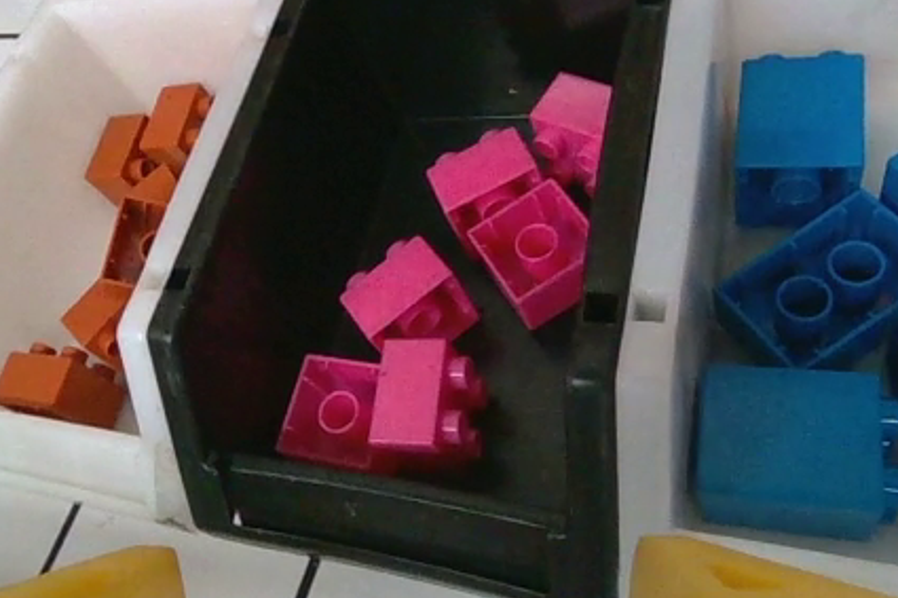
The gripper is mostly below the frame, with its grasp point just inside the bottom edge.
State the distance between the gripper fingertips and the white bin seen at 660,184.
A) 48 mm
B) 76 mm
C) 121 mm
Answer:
C)
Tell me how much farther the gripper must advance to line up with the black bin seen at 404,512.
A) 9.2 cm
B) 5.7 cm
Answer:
A)
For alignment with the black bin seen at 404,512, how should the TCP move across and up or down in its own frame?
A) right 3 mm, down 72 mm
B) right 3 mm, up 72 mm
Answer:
A)
